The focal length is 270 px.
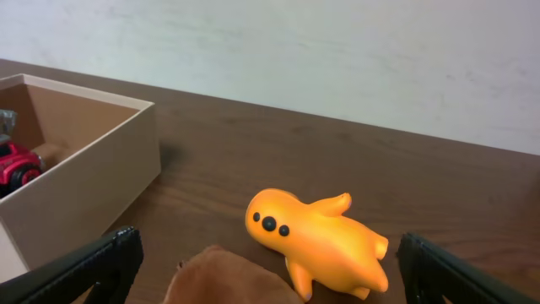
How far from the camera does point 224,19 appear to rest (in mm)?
538

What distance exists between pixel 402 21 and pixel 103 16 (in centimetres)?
59.5

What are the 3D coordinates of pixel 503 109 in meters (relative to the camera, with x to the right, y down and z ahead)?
(0.482, -0.085, 0.554)

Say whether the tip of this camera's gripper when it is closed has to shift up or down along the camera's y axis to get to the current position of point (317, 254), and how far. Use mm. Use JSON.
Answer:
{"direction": "down", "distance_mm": 57}

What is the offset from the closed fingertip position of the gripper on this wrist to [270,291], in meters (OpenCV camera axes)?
(0.002, 0.061, 0.090)

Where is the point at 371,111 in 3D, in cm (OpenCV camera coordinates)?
(22.7, -8.5, 59.6)

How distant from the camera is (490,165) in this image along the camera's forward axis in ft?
1.721

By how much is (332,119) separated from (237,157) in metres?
0.266

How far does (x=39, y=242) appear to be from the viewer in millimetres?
211

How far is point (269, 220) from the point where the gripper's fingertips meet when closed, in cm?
16.8

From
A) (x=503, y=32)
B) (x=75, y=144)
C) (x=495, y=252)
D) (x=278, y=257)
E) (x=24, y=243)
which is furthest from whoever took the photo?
(x=503, y=32)

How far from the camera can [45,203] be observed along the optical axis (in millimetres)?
208

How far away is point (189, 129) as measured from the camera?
1.610ft

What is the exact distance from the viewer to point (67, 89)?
0.343 meters

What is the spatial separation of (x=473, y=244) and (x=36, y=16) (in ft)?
2.935

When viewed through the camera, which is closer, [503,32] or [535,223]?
[535,223]

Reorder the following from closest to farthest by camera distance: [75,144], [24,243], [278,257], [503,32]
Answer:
1. [24,243]
2. [278,257]
3. [75,144]
4. [503,32]

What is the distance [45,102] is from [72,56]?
1.127 ft

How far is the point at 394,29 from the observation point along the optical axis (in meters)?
0.505

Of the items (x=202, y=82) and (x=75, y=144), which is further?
(x=202, y=82)

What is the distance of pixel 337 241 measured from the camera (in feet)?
0.773

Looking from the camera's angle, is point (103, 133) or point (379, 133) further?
point (379, 133)

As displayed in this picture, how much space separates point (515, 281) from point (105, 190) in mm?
454

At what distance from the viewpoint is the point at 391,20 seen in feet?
1.637

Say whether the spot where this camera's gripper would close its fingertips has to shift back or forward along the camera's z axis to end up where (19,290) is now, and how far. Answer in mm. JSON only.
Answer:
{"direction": "back", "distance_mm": 37}

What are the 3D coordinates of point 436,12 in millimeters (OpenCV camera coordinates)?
(301, -247, 483)

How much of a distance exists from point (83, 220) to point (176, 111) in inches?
12.66
